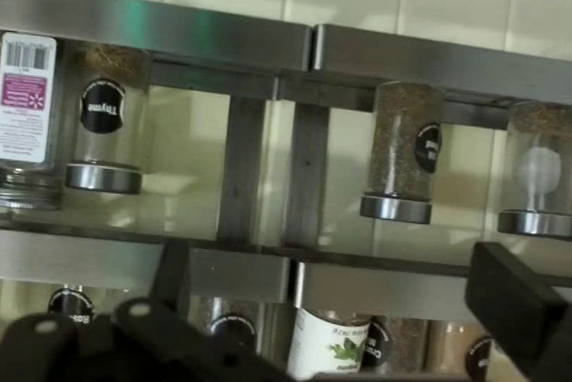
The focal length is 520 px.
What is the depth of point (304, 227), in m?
0.359
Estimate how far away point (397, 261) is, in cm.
34.2
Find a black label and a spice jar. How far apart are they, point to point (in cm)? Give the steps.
Black label: pixel (103, 93), depth ≈ 29.4 cm
Spice jar: pixel (113, 67), depth ≈ 29.6 cm
Gap across the image ≈ 1.6 cm
Depth gap = 29.6 - 29.4 = 0.2 cm
Total distance = √(gap across the image² + depth gap²) = √(1.6² + 0.2²) = 1.6 cm
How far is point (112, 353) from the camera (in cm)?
11.2
